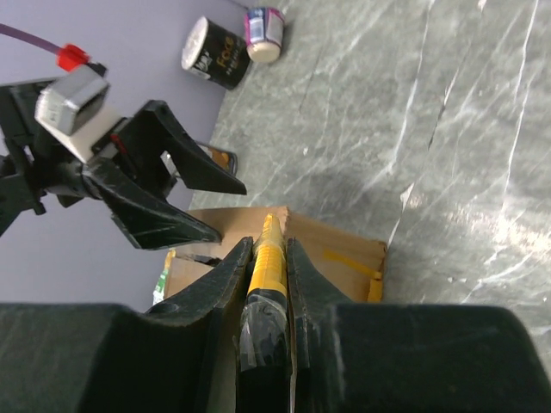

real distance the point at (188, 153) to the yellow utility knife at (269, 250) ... 24 cm
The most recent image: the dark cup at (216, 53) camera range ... 61 cm
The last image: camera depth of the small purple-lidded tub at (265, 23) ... 54 cm
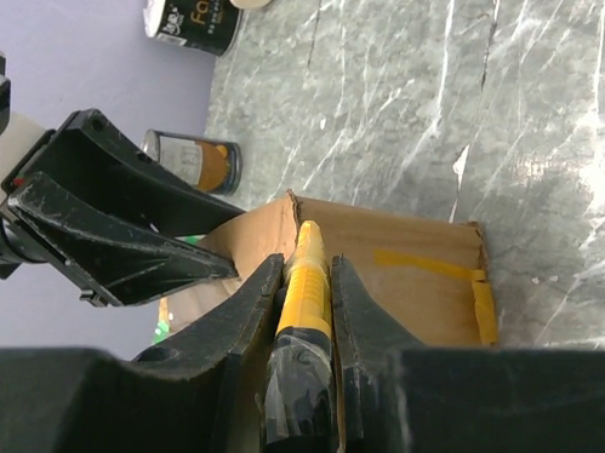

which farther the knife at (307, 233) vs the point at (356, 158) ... the point at (356, 158)
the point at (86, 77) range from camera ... 67 cm
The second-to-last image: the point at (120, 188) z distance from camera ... 28 cm
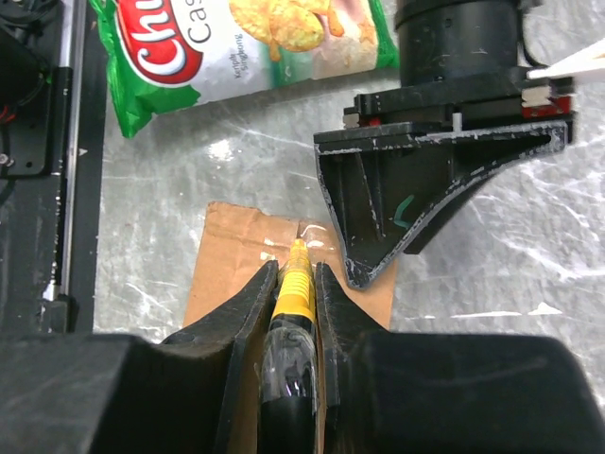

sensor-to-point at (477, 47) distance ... 16 cm
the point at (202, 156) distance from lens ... 37 cm
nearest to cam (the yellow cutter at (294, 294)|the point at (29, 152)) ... the yellow cutter at (294, 294)
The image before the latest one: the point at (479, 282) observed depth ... 28 cm
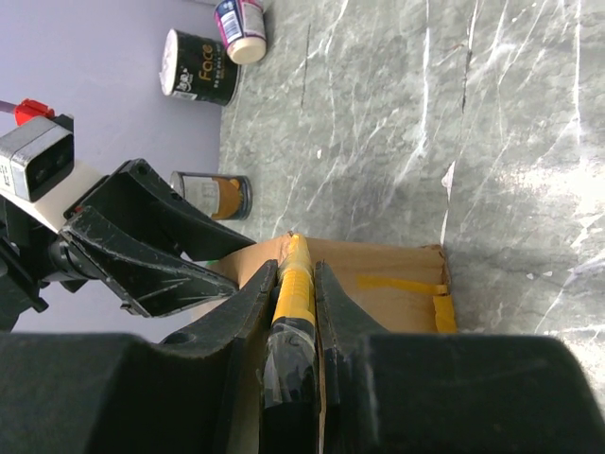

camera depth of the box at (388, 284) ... 25 cm
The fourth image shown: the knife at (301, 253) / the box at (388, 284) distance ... 12 cm
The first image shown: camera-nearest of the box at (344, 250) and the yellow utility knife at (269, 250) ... the yellow utility knife
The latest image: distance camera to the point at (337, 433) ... 6 cm
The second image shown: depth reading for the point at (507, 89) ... 29 cm
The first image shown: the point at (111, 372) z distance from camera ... 4 cm
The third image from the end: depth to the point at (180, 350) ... 8 cm
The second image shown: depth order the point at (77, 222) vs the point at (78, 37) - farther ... the point at (78, 37)
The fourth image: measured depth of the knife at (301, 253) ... 15 cm
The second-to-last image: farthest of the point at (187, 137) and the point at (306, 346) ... the point at (187, 137)
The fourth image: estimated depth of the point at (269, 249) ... 25 cm
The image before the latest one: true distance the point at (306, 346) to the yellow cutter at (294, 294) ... 2 cm
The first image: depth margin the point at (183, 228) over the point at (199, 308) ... 23 cm
